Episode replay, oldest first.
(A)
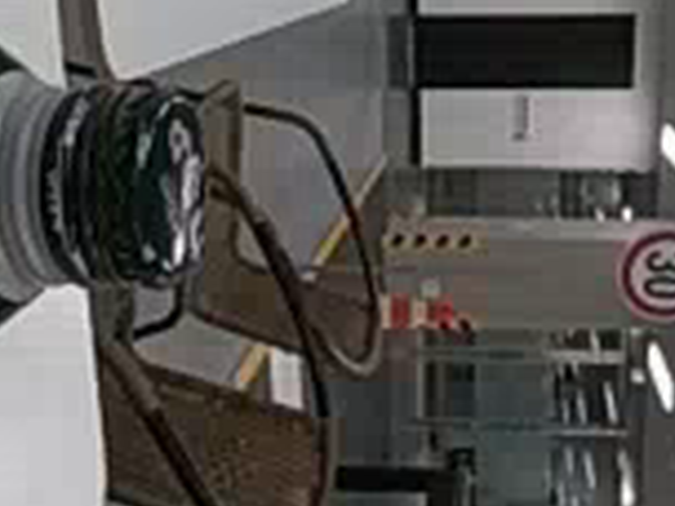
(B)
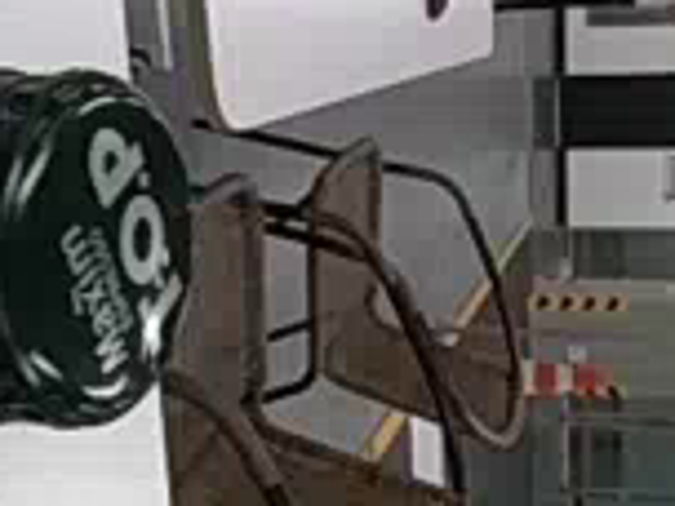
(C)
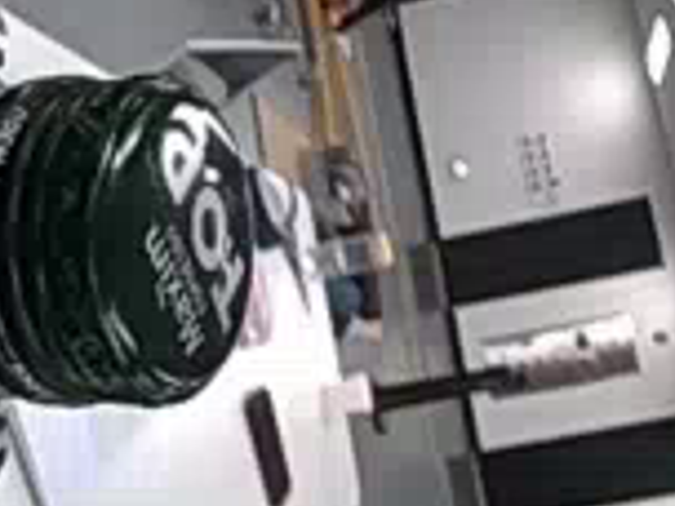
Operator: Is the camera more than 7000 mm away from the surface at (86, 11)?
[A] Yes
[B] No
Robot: B
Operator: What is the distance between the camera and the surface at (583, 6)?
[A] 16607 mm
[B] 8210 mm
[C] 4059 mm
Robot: B
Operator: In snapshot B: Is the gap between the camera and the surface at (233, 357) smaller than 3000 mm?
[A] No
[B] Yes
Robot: B
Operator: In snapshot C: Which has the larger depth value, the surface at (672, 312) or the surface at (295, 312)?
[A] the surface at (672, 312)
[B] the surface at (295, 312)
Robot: A
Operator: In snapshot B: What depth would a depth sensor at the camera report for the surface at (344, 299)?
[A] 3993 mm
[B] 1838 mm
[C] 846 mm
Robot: B
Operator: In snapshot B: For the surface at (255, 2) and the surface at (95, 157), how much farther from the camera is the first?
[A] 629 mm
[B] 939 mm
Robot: A
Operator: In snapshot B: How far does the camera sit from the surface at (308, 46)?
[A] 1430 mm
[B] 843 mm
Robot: B
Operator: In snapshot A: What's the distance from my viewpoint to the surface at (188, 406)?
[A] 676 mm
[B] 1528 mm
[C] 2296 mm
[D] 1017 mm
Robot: B
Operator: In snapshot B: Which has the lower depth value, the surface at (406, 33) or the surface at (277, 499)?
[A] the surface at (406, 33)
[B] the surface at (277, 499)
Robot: B
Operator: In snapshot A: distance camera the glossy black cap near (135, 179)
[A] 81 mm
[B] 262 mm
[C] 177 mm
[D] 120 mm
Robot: C
